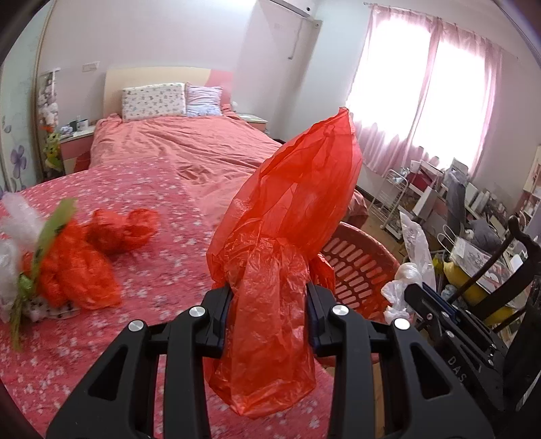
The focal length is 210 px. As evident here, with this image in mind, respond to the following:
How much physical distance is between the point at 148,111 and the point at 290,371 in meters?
2.153

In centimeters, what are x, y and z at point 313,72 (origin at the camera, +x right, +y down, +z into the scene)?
(63.8, -214.6, 240.5)

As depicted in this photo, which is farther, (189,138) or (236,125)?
(236,125)

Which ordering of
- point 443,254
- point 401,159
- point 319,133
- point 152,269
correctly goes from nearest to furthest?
point 319,133
point 152,269
point 443,254
point 401,159

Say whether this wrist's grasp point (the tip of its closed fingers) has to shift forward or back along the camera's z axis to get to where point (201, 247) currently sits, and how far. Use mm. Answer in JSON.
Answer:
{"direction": "forward", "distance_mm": 128}

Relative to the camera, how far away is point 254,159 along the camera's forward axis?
122.6cm

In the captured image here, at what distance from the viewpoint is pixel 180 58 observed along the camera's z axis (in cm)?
158.6

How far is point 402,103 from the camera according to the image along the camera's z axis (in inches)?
64.96

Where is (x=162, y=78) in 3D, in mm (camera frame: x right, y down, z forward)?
(-1101, -1460, 1552)

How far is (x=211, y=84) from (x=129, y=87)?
0.949m

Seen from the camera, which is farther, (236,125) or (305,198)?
(236,125)

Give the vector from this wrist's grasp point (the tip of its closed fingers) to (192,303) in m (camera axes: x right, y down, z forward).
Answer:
(-0.080, 0.051, 0.062)

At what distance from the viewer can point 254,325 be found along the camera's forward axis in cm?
7.5

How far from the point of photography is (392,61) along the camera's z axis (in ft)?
5.011

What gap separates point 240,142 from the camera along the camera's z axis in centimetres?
144.0

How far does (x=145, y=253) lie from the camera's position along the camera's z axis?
22.3 centimetres

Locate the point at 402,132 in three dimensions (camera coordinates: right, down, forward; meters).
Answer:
(1.425, -0.947, 1.762)

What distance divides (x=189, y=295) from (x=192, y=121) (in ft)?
6.160

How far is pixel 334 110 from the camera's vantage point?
2.379m

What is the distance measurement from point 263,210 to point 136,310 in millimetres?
172

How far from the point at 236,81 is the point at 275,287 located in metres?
2.798

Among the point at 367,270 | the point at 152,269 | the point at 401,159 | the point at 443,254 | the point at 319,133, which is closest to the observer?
the point at 319,133

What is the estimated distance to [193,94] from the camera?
181.4cm

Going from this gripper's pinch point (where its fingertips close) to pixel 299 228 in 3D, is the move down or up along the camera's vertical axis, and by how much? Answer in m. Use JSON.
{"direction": "up", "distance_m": 0.031}

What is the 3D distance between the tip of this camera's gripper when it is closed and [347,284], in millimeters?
367

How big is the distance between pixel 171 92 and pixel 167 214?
2.017 metres
